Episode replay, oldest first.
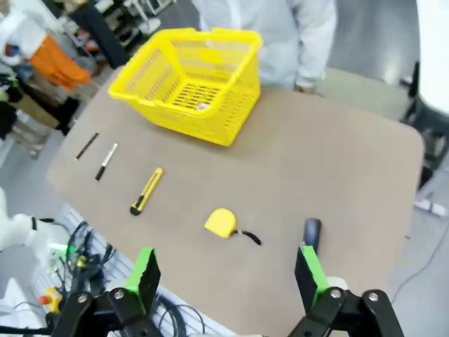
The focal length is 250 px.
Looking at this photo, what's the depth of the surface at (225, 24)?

That's 28.3 inches.

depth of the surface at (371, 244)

I'd estimate 17.3 inches.

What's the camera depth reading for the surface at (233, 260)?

I'd estimate 20.4 inches.

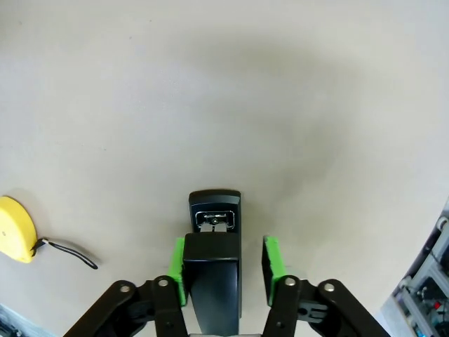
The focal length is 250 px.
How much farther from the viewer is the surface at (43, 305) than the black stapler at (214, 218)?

Just about 2.7 inches.

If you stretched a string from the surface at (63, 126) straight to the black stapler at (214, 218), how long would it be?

Just about 4.7 inches.

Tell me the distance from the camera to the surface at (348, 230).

That's 6.6 inches.

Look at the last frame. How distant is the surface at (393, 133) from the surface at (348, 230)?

I get 3.0 inches.

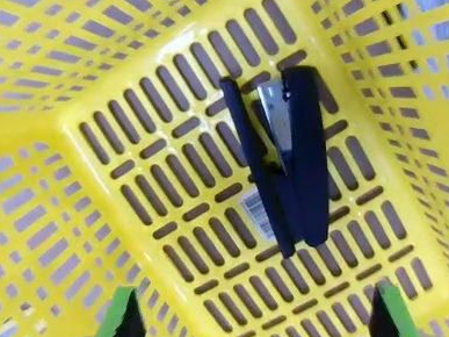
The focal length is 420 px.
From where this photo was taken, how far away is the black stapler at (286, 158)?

The camera is 10.2 inches from the black stapler at (286, 158).

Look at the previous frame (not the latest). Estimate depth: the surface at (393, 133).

It's 5.6 inches away.

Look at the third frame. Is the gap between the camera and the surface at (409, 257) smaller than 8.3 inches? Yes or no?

no

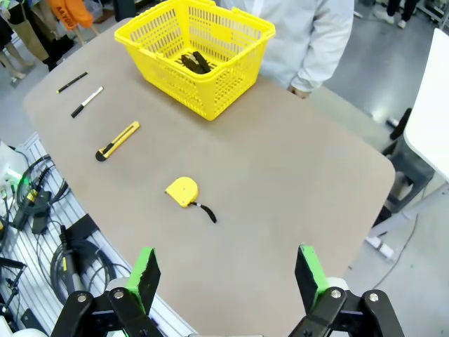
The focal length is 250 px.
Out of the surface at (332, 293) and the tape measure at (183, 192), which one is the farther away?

That would be the tape measure at (183, 192).

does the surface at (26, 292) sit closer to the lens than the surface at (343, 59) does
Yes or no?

yes

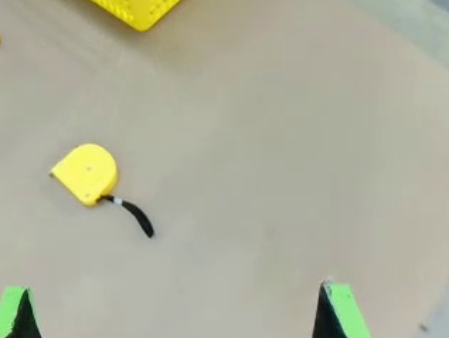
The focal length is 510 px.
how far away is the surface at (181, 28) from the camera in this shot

The camera is 24.6 inches from the surface at (181, 28).

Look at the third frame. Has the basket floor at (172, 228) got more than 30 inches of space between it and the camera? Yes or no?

no

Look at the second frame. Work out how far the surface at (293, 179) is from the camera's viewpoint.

Close to 6.1 inches.

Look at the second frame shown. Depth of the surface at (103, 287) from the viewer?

7.8 inches or so.

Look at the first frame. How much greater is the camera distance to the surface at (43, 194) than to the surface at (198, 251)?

67.0 inches, approximately.

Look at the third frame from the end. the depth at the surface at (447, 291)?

Depth: 11.2 inches.

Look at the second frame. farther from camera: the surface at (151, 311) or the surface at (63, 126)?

My answer is the surface at (63, 126).

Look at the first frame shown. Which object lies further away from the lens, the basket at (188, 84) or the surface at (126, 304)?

The basket at (188, 84) is the more distant one.

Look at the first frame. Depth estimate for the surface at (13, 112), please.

The depth is 77.4 inches.

